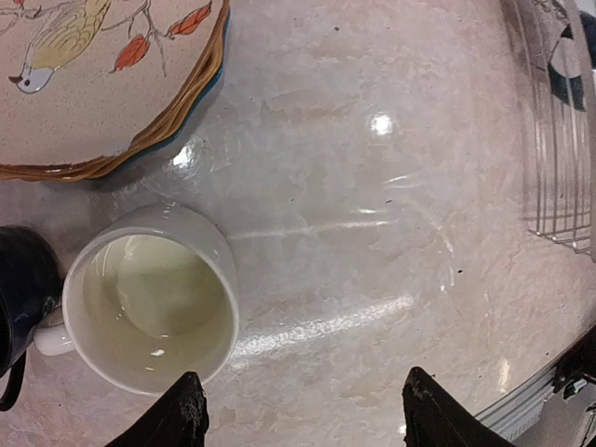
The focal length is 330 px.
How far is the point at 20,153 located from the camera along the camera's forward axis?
0.127 meters

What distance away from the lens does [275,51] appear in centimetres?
22.6

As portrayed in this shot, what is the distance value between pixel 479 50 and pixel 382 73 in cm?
13.7

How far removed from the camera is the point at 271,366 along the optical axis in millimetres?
252

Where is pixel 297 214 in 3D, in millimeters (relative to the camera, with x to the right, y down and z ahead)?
(-1, -7, 244)

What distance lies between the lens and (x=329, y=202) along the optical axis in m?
0.250

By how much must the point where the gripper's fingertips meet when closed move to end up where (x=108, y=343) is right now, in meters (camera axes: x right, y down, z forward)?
(-0.110, 0.017, 0.064)

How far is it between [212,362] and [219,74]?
6.71 inches

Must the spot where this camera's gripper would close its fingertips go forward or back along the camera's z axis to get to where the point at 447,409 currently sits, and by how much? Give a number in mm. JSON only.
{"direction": "back", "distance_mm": 28}

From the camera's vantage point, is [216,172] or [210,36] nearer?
[210,36]

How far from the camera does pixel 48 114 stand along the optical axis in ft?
0.450

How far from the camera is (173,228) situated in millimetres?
151

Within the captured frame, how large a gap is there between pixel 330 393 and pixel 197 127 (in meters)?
0.247

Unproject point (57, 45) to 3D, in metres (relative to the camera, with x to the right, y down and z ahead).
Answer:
(-0.141, -0.104, 0.135)

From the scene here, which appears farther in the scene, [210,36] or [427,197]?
[427,197]

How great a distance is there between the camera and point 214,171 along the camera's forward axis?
0.225 metres

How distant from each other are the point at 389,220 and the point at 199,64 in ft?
0.616

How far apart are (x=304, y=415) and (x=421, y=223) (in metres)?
0.203

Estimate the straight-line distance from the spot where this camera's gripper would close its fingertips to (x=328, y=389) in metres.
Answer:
0.201

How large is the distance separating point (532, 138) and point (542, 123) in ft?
0.115

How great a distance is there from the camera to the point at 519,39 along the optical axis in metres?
0.298

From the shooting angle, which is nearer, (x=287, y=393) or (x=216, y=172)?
(x=216, y=172)

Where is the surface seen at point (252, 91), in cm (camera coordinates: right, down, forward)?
(-3.4, -9.7, 22.6)

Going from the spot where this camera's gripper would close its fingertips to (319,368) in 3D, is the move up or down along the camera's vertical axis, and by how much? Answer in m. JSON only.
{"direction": "down", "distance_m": 0.072}

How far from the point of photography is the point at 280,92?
23.1 centimetres
